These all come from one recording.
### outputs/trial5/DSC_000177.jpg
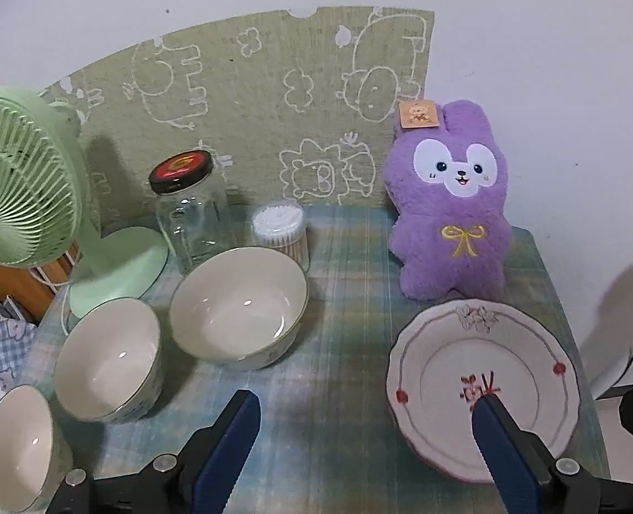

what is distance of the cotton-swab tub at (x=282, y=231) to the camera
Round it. 13 in
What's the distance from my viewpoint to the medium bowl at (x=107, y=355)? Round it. 11 in
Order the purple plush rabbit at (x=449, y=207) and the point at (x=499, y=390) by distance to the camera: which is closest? the point at (x=499, y=390)
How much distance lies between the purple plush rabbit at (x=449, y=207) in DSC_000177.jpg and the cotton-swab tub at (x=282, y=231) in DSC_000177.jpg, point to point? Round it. 6 in
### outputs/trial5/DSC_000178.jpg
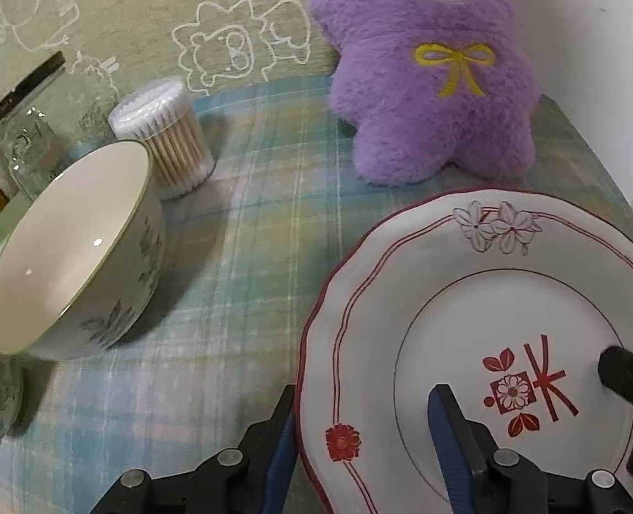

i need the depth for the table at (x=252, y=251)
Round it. 7 in
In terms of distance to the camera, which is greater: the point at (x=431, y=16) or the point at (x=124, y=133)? the point at (x=124, y=133)
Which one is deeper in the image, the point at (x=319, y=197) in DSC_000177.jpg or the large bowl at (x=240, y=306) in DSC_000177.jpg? the point at (x=319, y=197) in DSC_000177.jpg
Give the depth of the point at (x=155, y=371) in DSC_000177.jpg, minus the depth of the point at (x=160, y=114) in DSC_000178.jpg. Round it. 2 in
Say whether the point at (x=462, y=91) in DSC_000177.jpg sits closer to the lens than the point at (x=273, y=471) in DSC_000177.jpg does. no
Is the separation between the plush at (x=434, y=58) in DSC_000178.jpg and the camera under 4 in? no
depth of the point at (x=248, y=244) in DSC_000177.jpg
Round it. 17 in
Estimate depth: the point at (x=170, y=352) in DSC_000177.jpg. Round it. 13 in
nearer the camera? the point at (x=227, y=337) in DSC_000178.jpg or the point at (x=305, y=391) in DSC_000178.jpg the point at (x=305, y=391) in DSC_000178.jpg
